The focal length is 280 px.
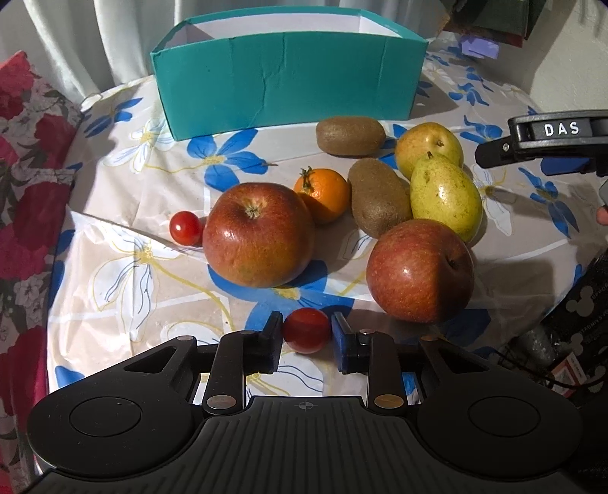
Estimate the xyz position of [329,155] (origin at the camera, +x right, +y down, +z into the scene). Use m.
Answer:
(0.025, -0.093, 0.266)

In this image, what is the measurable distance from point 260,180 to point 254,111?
0.292 ft

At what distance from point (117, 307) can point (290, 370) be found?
0.132 metres

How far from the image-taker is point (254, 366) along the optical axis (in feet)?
0.322

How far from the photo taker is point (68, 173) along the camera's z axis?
0.796 ft

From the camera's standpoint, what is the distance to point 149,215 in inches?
8.62

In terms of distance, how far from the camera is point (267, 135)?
11.09 inches

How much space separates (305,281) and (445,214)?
106 mm

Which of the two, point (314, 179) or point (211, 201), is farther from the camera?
point (211, 201)

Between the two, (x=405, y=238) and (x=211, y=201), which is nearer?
(x=405, y=238)

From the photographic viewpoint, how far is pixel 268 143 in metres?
0.274

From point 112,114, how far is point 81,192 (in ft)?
0.594

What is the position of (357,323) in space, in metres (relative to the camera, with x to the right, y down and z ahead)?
(0.034, 0.046, 0.178)

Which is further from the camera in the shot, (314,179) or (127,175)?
(127,175)

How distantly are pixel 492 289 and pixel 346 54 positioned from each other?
0.827ft

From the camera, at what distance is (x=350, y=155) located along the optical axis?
266 millimetres

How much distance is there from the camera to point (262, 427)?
0.052 metres

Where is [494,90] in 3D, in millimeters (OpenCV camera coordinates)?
(421, -356, 447)

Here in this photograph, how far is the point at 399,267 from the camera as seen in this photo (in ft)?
0.473

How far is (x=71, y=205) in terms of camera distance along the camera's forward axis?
0.227m

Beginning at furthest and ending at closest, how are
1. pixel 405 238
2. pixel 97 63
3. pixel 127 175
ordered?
pixel 97 63, pixel 127 175, pixel 405 238

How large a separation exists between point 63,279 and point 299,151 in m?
0.254

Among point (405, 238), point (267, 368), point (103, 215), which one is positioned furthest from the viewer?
point (103, 215)
